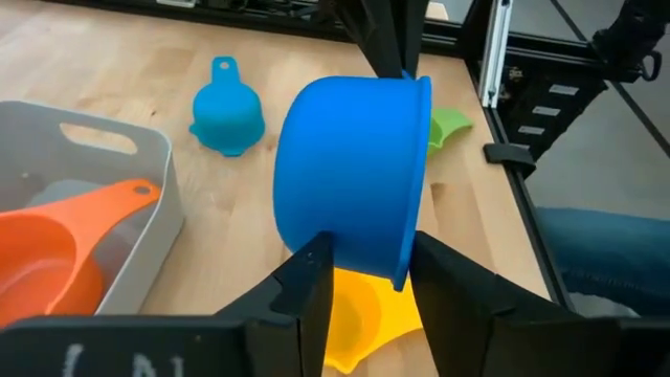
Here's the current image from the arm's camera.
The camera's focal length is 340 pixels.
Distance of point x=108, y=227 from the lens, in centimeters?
21.6 cm
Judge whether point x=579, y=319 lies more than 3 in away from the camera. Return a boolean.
false
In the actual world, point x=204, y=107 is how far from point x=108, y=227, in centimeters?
14.5 cm
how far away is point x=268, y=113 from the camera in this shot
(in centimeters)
37.6 cm
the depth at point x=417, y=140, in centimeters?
9.8 cm
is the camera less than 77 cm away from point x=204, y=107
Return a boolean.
true
